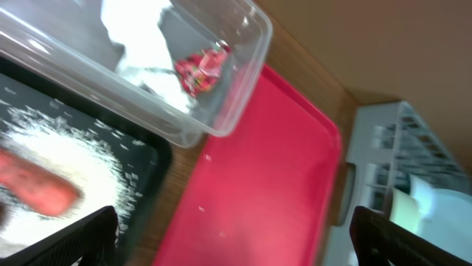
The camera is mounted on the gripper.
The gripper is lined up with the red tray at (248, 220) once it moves 20 mm right and 236 mm down.
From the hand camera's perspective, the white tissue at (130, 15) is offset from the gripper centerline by 74 mm up.
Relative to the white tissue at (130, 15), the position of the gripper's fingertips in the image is lower.
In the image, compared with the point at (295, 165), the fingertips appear lower.
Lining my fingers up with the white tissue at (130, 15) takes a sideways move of 129 mm left.
